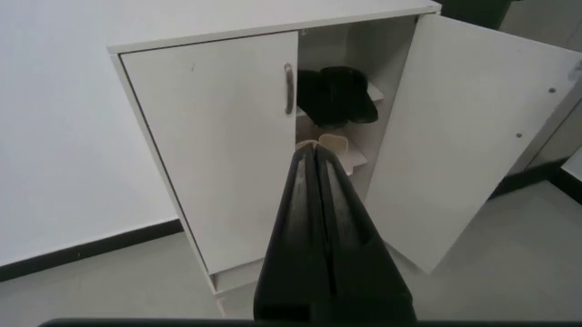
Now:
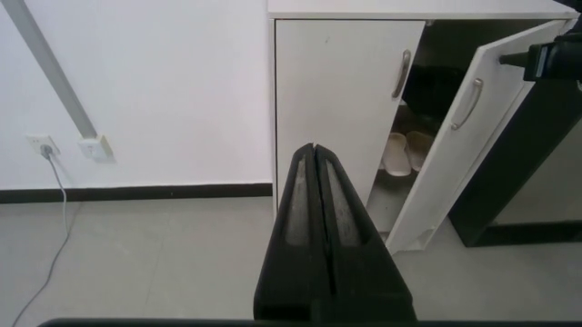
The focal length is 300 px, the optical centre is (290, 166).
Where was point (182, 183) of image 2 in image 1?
[92, 237]
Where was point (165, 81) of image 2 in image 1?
[30, 130]
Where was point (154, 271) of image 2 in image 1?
out of view
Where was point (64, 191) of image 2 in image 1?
out of view
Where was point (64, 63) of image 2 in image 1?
out of view
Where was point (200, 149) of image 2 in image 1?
[102, 196]
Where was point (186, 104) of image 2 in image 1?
[69, 150]
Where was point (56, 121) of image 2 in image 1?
out of view
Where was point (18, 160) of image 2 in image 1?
out of view
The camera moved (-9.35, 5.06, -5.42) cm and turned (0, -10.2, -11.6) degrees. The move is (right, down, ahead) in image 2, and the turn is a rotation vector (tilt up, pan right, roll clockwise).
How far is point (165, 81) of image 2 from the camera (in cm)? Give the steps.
Same point in image 1: (30, 130)
Lens distortion: small
Corrected for the turn = (30, 130) rotated by (0, 10.2, 11.6) degrees = (122, 94)
Parallax in x = 122 - 165 = -43 px
Pixels from centre = 122 - 290 = -168 px
Depth = (focal length * move right - pixels from centre * move ahead) / parallax = (300 * (-9.35) - (-168) * (-5.42)) / (-43) = (-2805 - 910.56) / (-43) = -3715.56 / (-43) = 86.4 cm
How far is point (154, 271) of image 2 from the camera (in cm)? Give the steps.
Same point in image 1: out of view, so can't triangulate
Depth ≈ 100.2 cm
